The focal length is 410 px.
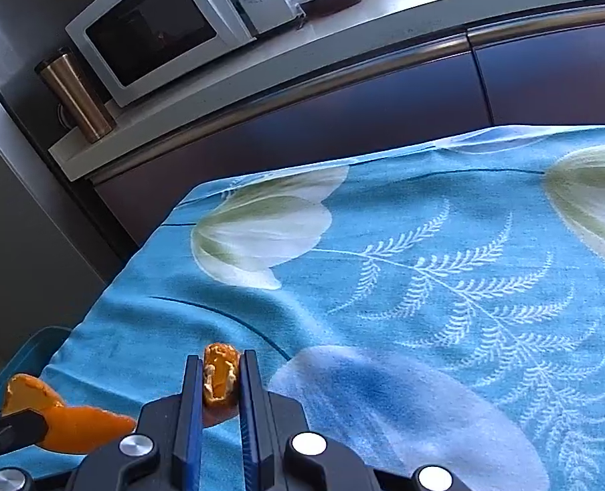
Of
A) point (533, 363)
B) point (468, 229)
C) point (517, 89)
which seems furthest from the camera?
point (517, 89)

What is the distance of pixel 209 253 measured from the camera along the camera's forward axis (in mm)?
353

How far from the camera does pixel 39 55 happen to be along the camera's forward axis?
2.263 feet

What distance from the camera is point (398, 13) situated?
1.497 ft

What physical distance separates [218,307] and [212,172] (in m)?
0.421

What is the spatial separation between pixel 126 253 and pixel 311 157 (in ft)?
1.554

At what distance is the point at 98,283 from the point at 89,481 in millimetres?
819

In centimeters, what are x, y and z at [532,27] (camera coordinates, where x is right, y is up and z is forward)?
(31.8, 28.2, 42.4)

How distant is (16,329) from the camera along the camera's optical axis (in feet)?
3.362

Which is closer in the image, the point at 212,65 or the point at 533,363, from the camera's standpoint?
the point at 533,363

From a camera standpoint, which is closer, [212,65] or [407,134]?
[407,134]

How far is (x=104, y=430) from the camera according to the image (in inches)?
6.65

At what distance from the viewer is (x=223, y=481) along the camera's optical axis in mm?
178

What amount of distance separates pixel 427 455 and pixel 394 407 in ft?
0.101

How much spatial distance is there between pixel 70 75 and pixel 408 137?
0.600 m

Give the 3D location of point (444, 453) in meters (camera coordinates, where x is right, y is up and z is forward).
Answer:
(0.064, -0.085, 0.152)

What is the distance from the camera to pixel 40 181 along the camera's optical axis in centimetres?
66.4

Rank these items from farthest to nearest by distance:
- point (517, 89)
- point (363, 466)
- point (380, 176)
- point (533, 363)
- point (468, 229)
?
point (517, 89), point (380, 176), point (468, 229), point (533, 363), point (363, 466)

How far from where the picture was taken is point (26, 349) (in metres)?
0.482

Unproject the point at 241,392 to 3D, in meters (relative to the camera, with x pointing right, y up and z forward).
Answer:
(-0.015, -0.038, 0.102)

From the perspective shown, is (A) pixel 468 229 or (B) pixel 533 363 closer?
(B) pixel 533 363

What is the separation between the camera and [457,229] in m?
0.252

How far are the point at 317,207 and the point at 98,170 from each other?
21.67 inches
